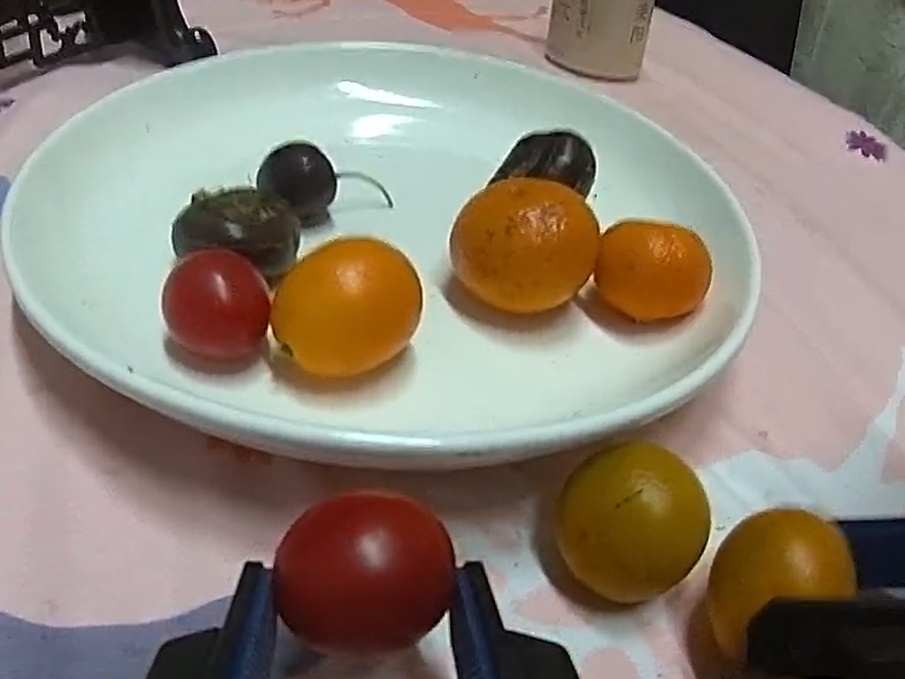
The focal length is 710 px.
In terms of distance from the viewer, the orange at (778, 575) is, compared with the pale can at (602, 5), closer.
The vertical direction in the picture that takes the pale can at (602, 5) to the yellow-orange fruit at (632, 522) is down.
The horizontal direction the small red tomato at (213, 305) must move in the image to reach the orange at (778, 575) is right.
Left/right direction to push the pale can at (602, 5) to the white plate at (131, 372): left.
